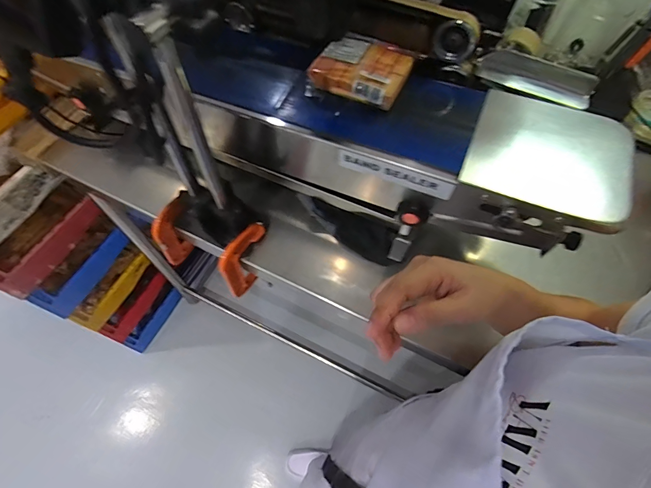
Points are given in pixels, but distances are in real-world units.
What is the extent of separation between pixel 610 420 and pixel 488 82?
0.373 metres

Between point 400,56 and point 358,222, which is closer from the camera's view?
point 400,56

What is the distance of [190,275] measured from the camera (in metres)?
1.269

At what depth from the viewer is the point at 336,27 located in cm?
35.2

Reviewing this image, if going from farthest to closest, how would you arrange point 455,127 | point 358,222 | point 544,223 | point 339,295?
point 358,222 > point 339,295 > point 455,127 > point 544,223

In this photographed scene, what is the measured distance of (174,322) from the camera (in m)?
1.245

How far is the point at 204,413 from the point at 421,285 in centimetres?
120.8

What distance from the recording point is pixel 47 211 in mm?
759

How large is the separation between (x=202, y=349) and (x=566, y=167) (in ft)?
3.957

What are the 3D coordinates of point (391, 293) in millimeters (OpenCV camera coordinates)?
(43, 33, 227)

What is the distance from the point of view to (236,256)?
48.3 centimetres

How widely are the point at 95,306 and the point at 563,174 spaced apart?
42.00 inches

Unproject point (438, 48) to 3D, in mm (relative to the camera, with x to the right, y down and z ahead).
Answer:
(134, -233, 411)

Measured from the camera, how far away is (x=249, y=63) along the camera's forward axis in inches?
17.53

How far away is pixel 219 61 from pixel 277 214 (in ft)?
0.729

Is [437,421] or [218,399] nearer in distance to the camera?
[437,421]

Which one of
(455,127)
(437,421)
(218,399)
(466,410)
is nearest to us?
(466,410)

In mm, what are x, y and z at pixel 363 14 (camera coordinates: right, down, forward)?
(45, -269, 404)

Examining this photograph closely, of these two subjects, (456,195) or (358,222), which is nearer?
(456,195)

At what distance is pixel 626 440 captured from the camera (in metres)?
0.171

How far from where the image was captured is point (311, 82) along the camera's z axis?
1.340 ft

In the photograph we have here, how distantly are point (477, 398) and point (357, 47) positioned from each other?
39.0cm

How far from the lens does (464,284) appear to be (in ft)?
0.788
